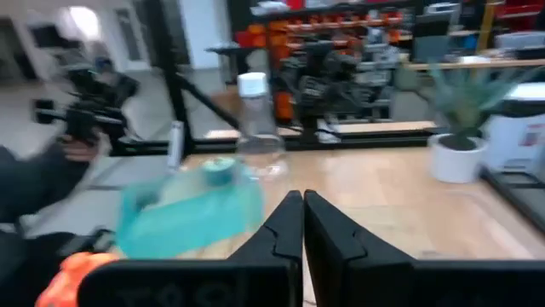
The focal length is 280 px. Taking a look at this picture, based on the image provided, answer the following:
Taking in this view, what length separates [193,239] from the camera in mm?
460

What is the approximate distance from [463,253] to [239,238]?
1.177 ft

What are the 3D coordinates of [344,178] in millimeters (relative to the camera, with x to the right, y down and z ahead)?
(164, 55, 653)

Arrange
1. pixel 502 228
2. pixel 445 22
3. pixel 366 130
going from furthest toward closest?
pixel 445 22 → pixel 366 130 → pixel 502 228

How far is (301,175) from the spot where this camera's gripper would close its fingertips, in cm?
58.6

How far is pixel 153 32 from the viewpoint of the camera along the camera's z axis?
676 mm

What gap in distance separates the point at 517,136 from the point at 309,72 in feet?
5.461

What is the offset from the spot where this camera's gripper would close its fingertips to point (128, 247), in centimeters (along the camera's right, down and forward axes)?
(-23.8, 12.5, 32.1)

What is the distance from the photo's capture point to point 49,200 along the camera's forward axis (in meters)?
0.706

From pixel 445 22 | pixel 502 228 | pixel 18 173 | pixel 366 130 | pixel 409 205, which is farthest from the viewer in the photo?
pixel 445 22

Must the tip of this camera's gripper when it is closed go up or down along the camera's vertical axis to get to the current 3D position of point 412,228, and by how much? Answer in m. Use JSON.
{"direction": "down", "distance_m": 0.109}

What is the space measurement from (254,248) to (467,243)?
1.647ft

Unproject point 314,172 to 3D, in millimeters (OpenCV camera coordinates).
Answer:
(100, 43, 693)

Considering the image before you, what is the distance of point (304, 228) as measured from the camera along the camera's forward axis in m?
0.087

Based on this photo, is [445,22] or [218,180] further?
[445,22]

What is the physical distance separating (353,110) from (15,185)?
2.503 ft

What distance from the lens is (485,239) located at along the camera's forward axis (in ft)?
1.446

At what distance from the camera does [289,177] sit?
0.685 metres

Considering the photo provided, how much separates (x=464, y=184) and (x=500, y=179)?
0.061 metres

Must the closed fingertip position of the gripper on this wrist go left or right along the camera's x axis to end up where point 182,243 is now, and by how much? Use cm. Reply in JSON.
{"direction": "left", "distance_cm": 16.1}

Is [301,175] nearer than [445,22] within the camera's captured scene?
Yes

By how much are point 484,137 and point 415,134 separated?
243 millimetres

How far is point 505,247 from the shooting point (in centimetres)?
42.1

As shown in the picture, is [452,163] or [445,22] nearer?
[452,163]

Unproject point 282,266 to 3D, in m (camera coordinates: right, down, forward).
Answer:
(0.001, 0.014, 0.036)

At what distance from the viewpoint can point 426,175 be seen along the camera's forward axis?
0.624m

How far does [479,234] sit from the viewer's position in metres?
0.450
